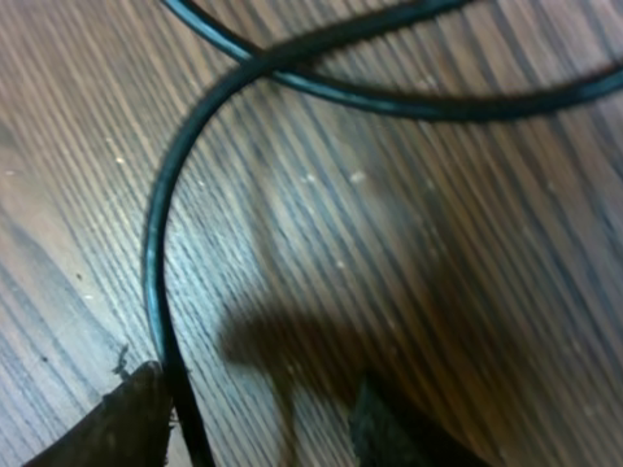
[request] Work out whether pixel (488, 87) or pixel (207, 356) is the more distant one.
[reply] pixel (207, 356)
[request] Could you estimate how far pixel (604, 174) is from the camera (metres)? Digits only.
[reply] 0.081
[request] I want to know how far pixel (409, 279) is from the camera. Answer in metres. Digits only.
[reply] 0.093
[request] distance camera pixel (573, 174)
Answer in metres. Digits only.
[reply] 0.082
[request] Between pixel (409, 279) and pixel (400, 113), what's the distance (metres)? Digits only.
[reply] 0.035
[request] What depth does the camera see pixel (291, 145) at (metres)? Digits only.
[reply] 0.094
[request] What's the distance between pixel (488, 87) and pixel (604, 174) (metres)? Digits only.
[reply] 0.026
